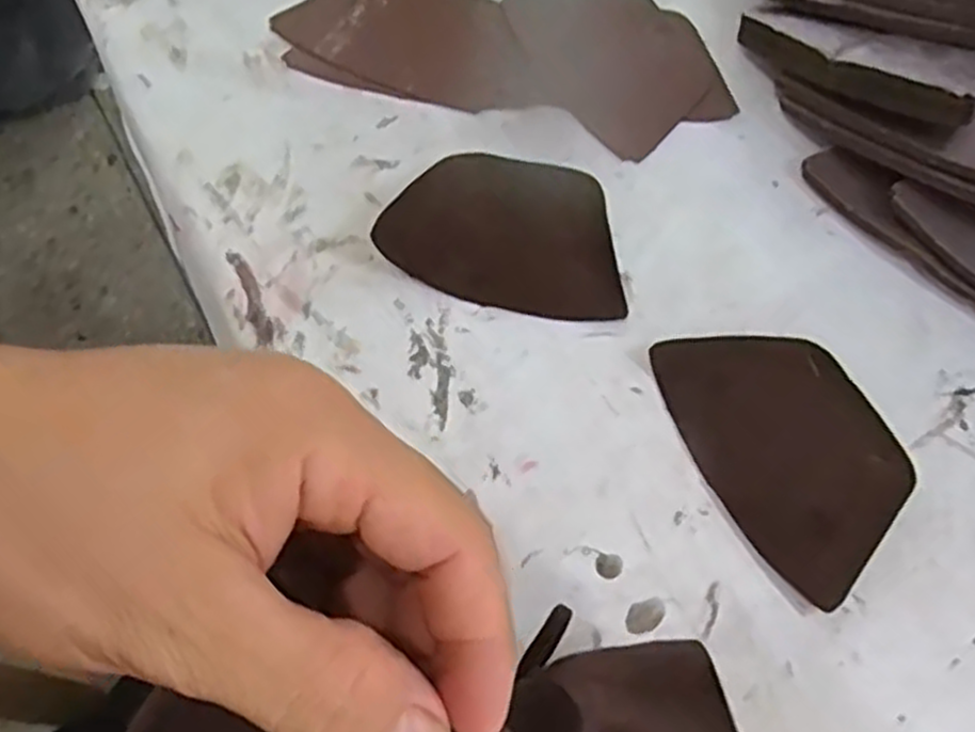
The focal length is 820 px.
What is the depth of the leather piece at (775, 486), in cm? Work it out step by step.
Edges: (654, 344), (844, 600)
True size ≈ 12.2 cm
Size in the image = √((844 − 654)² + (600 − 344)²) = 319 px
Depth = focal length × true size ÷ size in the image = 820 × 12.2 ÷ 319 = 31.4 cm
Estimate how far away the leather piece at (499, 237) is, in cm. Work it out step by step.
Edges: (371, 230), (620, 275)
True size ≈ 10.8 cm
Size in the image = √((620 − 371)² + (275 − 230)²) = 253 px
Depth = focal length × true size ÷ size in the image = 820 × 10.8 ÷ 253 = 35.0 cm
